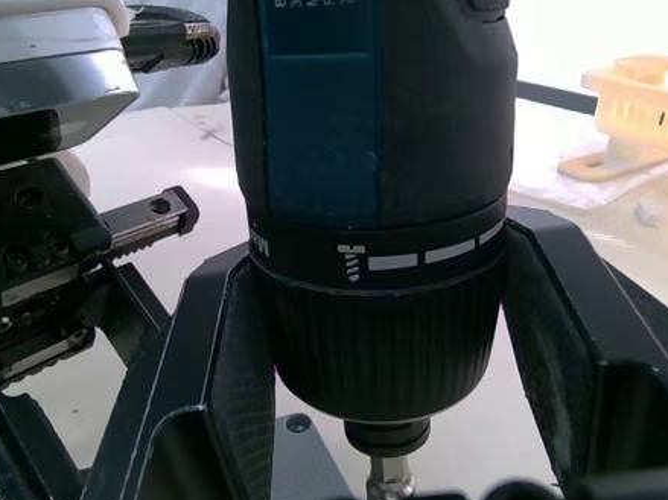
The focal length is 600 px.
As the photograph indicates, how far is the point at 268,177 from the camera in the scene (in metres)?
0.073

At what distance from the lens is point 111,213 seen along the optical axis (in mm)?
148

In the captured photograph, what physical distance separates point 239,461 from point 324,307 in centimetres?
2.1

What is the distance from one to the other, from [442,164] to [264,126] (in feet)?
0.071

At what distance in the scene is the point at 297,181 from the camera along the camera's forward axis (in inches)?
2.81

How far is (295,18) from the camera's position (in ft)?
0.211

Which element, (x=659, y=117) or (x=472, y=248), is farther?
(x=659, y=117)

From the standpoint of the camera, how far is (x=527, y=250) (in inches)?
3.06

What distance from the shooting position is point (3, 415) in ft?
0.376

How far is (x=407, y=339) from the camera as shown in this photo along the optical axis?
7.9 centimetres

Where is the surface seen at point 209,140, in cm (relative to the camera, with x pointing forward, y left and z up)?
(53.1, 11.3, 10.0)

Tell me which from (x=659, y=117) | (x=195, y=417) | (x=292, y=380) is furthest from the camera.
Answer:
(x=659, y=117)

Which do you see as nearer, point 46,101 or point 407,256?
point 407,256

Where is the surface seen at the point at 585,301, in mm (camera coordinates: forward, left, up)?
(66, -28, -6)

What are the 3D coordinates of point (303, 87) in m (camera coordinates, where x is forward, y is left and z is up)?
(0.067, 0.003, 0.019)

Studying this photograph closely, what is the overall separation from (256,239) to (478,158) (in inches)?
1.23

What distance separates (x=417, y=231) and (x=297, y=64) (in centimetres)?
2.4

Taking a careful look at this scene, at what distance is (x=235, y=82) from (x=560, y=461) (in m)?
0.061

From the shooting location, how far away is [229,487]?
0.212 ft

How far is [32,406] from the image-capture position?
119mm

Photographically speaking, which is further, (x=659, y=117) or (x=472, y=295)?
(x=659, y=117)

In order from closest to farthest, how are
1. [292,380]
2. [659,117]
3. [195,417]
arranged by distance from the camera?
[195,417]
[292,380]
[659,117]
